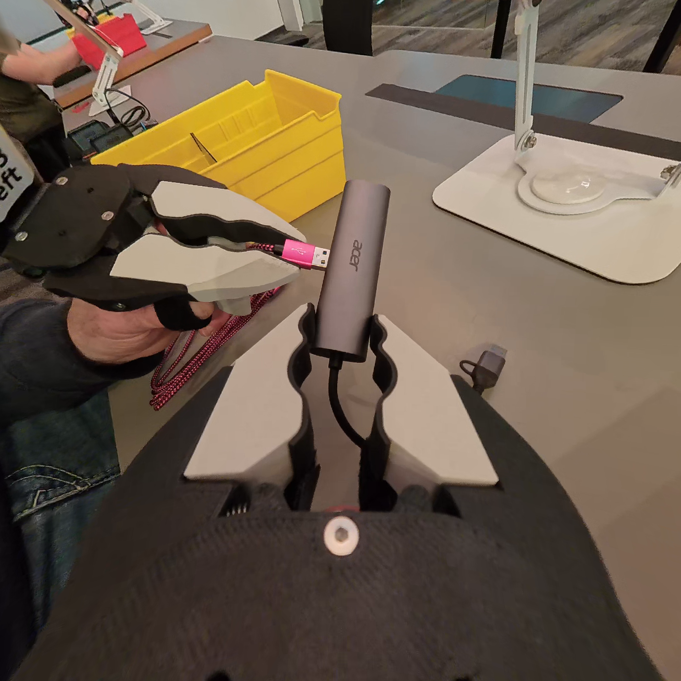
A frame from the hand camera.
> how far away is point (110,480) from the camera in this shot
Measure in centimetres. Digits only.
27.5
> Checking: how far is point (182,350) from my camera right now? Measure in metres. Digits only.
0.289
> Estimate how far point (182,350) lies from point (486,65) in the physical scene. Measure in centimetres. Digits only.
67.0
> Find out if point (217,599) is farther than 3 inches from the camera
no
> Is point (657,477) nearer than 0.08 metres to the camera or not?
no
